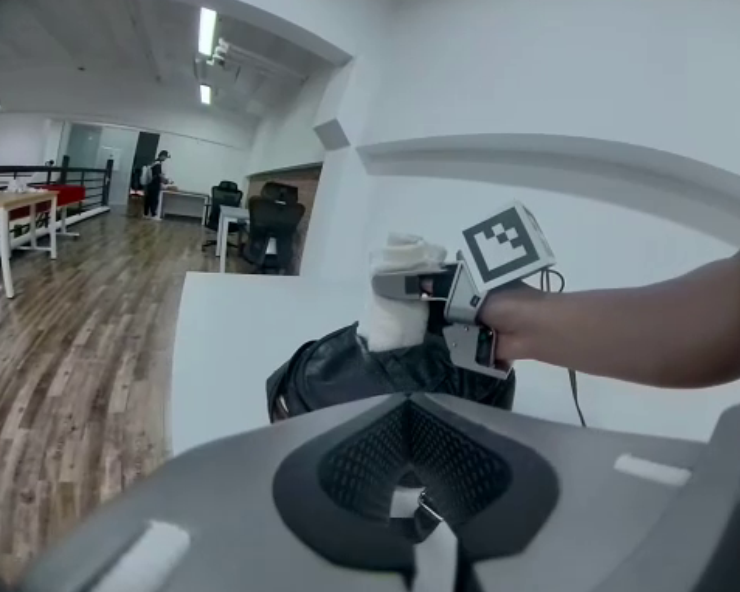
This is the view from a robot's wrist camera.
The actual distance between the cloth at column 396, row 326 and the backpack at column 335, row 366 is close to 13.1 cm.
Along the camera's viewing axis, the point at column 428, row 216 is 115.8 cm out.
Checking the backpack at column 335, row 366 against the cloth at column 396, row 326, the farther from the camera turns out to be the backpack.
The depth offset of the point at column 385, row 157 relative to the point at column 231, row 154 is -330.6 cm.
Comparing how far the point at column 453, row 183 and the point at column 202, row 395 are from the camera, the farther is the point at column 453, row 183.
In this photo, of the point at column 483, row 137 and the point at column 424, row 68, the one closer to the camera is the point at column 483, row 137.
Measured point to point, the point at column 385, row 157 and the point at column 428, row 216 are 60.6 cm apart.
